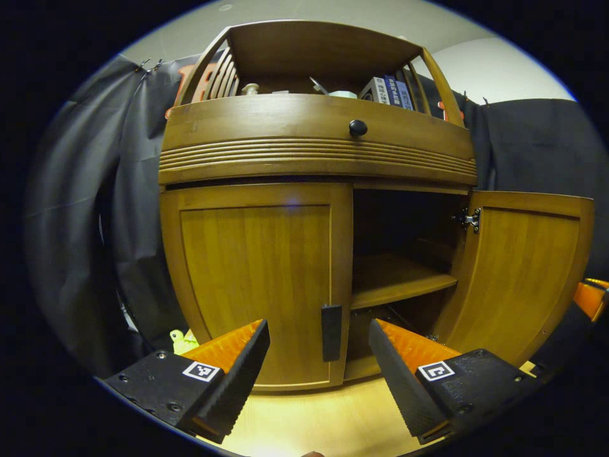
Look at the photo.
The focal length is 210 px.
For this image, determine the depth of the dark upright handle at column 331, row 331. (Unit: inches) Looks like 11.4 in.
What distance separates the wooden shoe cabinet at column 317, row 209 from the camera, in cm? The depth is 26.2 cm.
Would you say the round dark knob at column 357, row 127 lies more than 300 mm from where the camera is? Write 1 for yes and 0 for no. 0
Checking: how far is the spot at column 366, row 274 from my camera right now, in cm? The depth is 44.0 cm.
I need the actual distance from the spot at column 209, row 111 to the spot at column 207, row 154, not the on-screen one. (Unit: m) My estimate is 0.079 m.
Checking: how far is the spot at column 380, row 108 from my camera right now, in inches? Its depth is about 9.6 in.
